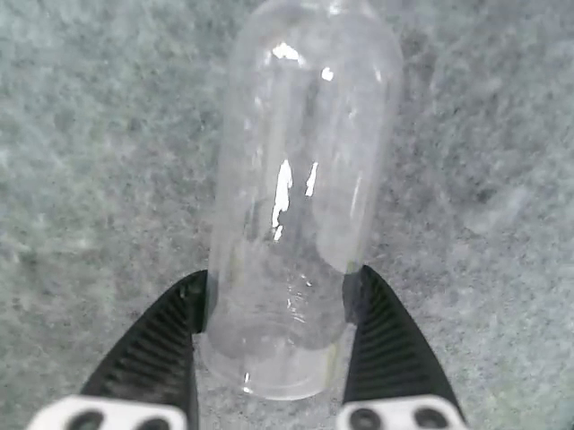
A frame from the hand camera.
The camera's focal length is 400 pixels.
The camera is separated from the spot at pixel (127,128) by 122 millimetres.
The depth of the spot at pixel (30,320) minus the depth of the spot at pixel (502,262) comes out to -22 millimetres.
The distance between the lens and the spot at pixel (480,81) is 133 millimetres.
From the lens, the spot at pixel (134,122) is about 122 millimetres away.
